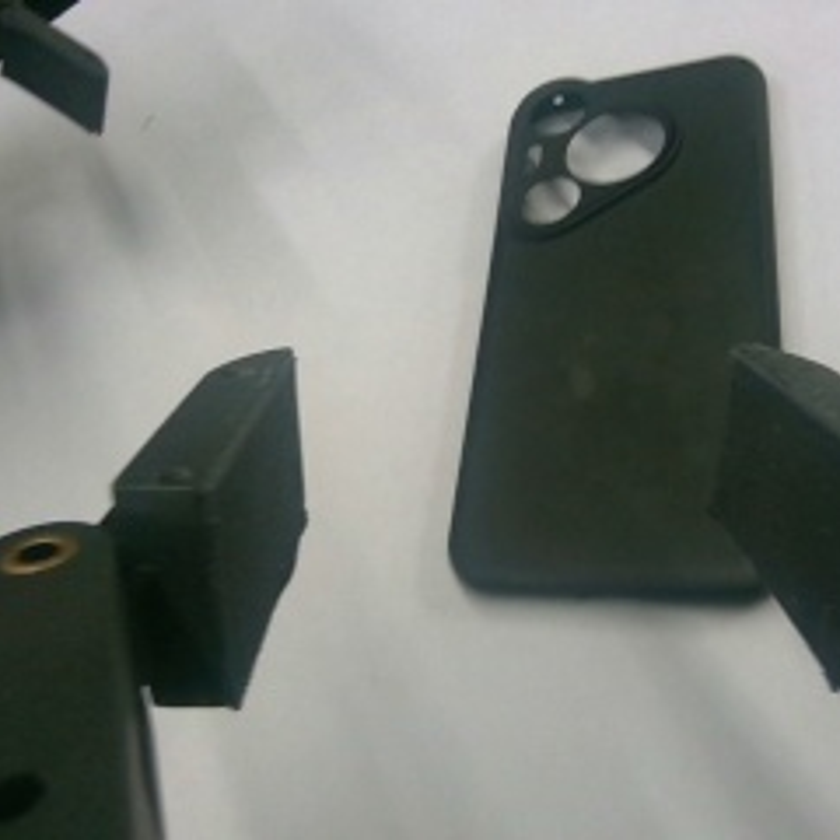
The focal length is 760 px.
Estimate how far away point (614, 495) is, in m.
0.176
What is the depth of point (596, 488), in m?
0.178
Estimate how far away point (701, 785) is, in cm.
15.0
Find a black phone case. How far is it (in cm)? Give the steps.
Pixel: (631, 281)
Edge pixels: (483, 316), (776, 336)
Size in the image = √((776 - 483)² + (336 - 316)²) = 294 px
Actual size ≈ 7.6 cm
Depth = focal length · actual size / size in the image = 760 · 7.6 / 294 = 19.6 cm
